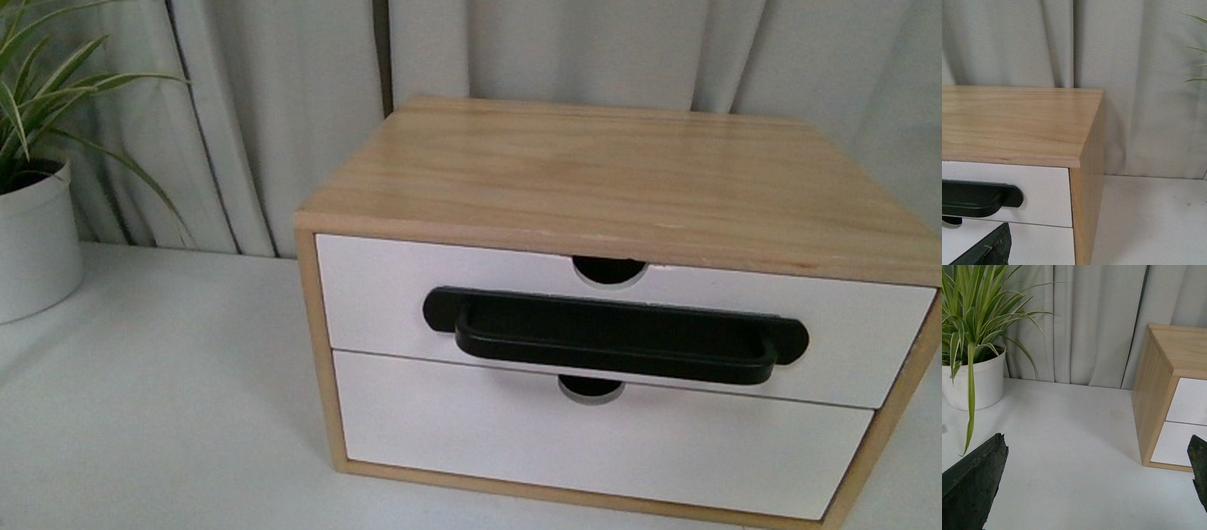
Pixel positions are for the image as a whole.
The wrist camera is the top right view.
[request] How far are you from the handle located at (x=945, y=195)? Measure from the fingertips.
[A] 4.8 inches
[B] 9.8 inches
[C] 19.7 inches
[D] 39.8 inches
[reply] B
